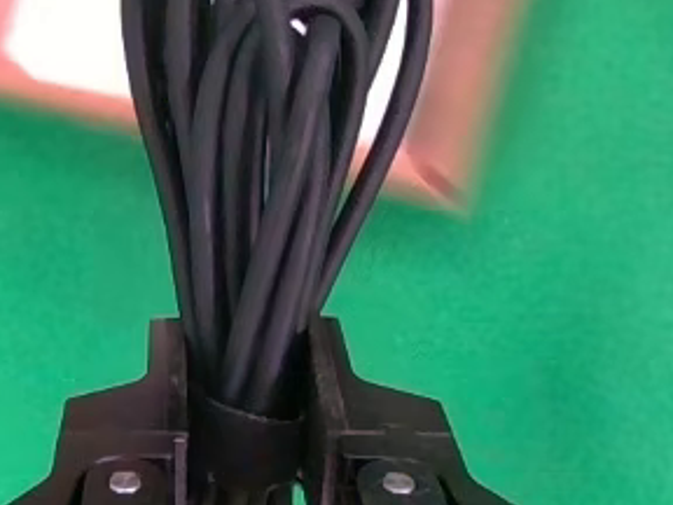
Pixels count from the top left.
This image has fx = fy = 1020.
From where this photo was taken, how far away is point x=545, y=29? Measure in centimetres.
About 30.1 cm.
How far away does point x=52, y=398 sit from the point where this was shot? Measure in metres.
About 0.329 m.
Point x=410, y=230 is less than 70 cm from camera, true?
Yep.
